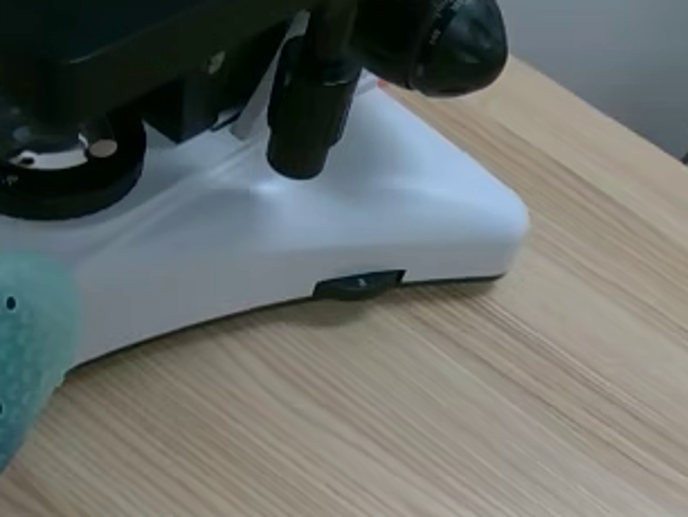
Give me the range from the camera to point <329, 493>. Roughly is fine. Tell me briefly.
=> Somewhere near 0.34 metres.
what is distance of point <412, 192> to the camera
Roughly is fine. Tell me briefly.
=> 0.39 metres.
I'm trying to tell which is farther from the camera, point <205, 93> or point <538, 385>. Tell me briefly.
=> The farther one is point <538, 385>.
how far away is point <682, 291> from the camera in this shot
Roughly is fine. Tell me briefly.
=> It's about 0.47 metres away.
